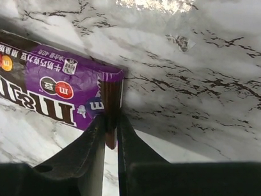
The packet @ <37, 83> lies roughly 4.7cm from the fingertips.
